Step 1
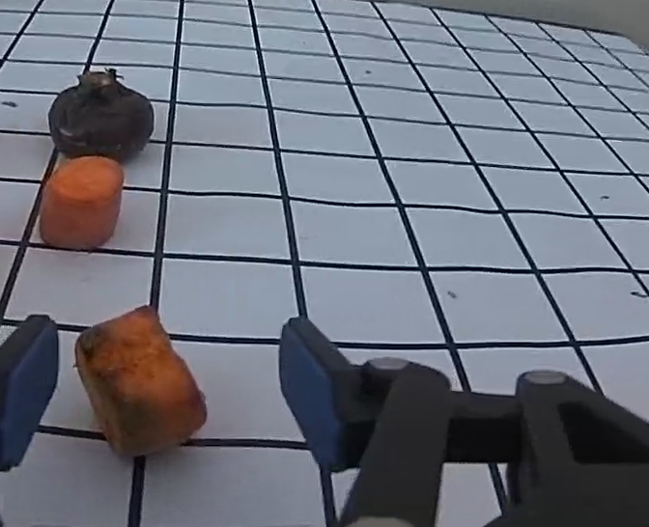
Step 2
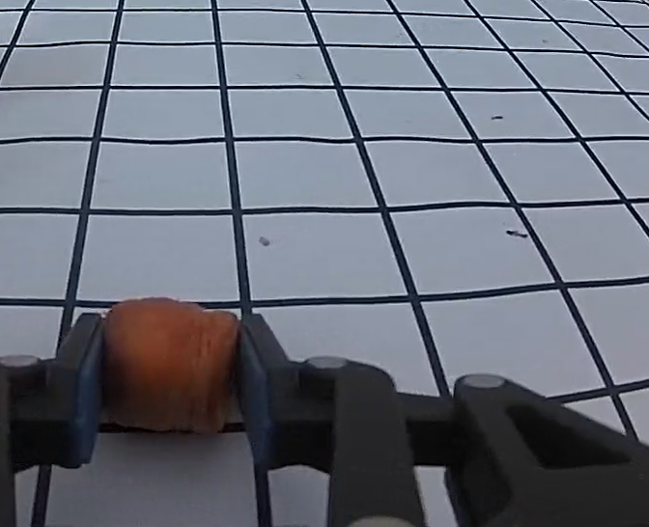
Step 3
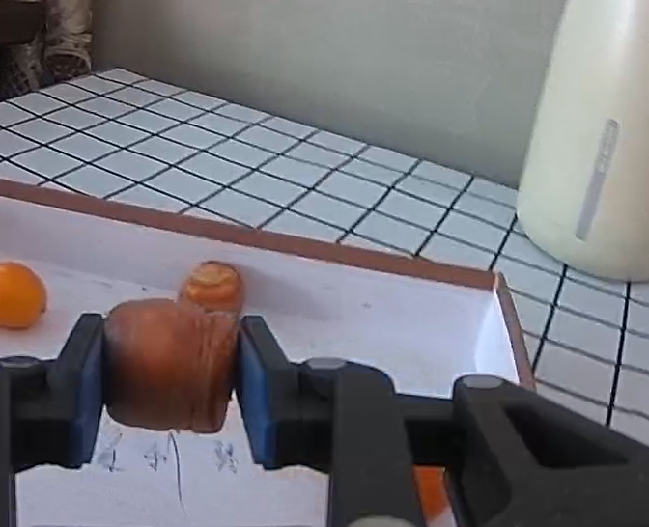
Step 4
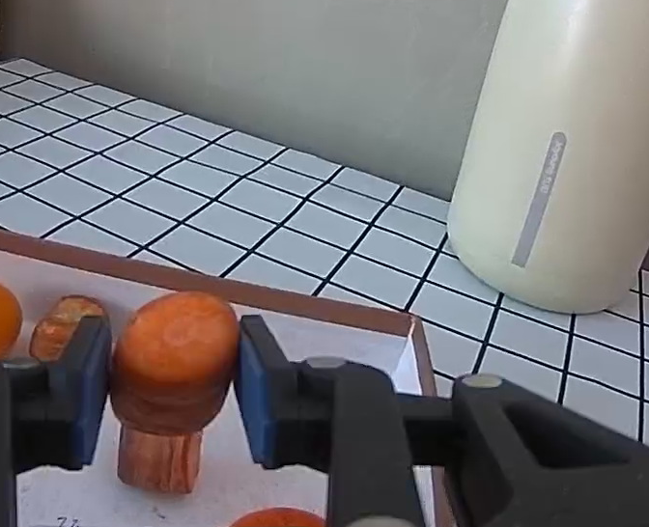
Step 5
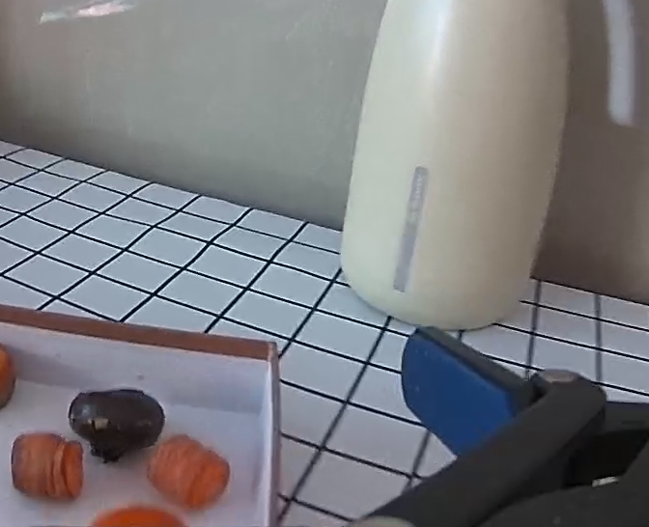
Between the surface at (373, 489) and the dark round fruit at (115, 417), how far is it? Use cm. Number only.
12.6
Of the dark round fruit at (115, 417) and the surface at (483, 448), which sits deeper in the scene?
dark round fruit at (115, 417)
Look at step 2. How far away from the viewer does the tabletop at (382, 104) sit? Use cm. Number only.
29.0
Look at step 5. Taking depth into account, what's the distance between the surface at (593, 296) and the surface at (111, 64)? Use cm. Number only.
46.8
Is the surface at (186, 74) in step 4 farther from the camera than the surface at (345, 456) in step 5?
yes
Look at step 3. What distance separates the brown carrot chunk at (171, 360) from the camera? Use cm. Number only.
12.6
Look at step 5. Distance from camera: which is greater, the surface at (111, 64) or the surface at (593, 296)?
surface at (111, 64)
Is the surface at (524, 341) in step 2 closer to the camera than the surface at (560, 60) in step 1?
yes
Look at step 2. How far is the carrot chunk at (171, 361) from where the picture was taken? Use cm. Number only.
12.7
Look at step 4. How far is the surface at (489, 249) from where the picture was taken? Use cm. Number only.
42.6
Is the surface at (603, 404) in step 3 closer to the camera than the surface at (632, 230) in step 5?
yes
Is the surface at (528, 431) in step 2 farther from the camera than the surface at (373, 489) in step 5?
no
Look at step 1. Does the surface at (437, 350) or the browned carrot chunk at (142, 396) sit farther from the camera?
surface at (437, 350)
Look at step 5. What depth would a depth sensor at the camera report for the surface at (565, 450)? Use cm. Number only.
8.2
